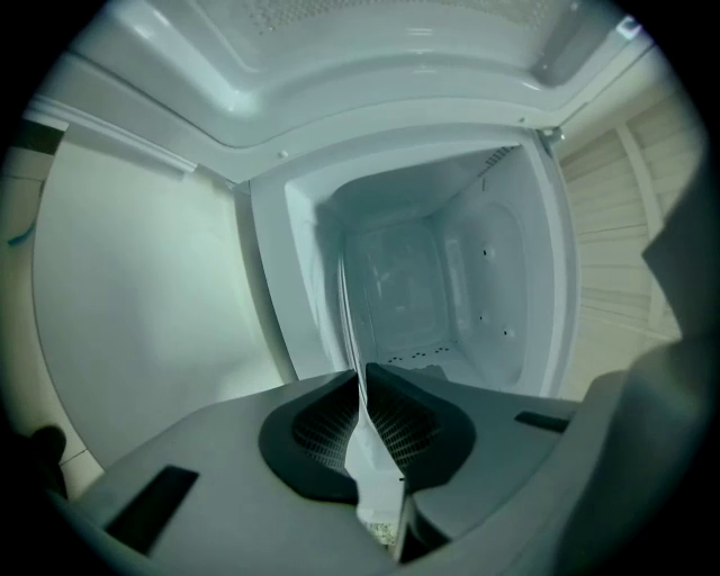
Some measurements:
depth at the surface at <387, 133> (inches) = 2.9
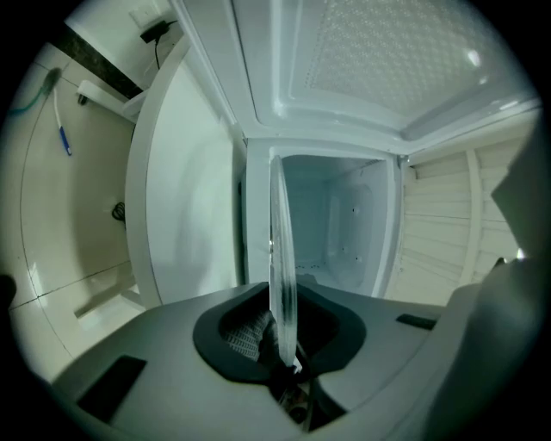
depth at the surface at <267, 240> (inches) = 5.9
